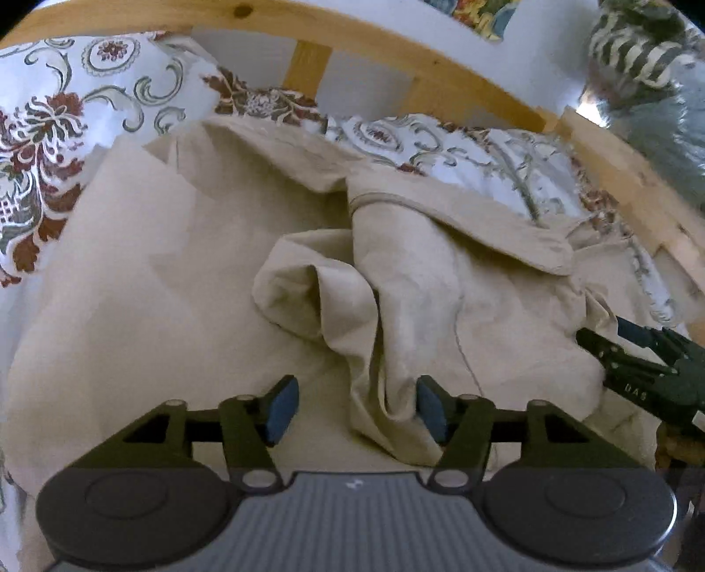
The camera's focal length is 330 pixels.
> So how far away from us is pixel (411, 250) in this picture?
17.9 cm
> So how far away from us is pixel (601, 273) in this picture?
33.0 cm
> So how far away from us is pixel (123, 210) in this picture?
15.3 cm
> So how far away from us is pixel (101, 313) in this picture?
11.9 cm
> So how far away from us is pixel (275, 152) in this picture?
20.7 cm
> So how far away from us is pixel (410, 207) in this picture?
19.2 cm
